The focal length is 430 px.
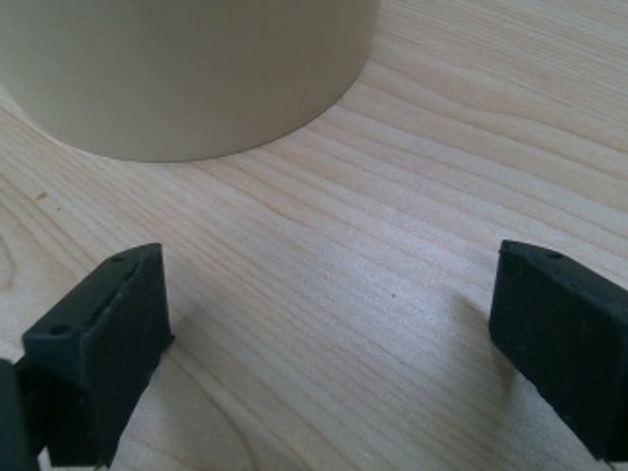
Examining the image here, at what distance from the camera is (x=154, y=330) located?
78 mm

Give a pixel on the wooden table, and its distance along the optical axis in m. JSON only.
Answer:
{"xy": [426, 167], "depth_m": 0.128}

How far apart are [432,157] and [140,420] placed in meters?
0.10

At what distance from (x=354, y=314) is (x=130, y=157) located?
0.08 metres

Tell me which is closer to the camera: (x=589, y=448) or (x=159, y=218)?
(x=589, y=448)

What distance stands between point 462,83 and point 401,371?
10.0 cm

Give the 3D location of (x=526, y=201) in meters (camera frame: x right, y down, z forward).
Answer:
(0.060, -0.010, 0.124)

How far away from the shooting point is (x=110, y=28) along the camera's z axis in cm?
8.6

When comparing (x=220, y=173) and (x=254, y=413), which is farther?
(x=220, y=173)

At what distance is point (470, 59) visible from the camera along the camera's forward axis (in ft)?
0.50

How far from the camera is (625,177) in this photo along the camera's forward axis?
129 millimetres

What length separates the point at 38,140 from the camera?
0.13 m

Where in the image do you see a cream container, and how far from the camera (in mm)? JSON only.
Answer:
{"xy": [171, 67], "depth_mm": 97}

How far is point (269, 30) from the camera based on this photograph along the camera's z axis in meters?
0.10

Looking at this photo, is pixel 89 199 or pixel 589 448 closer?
pixel 589 448

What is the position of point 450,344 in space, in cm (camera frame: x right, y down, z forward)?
(3.2, 2.6, 10.3)

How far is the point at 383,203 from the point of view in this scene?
12.1cm

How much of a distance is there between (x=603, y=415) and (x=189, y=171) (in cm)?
10.9

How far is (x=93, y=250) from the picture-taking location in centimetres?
11.0
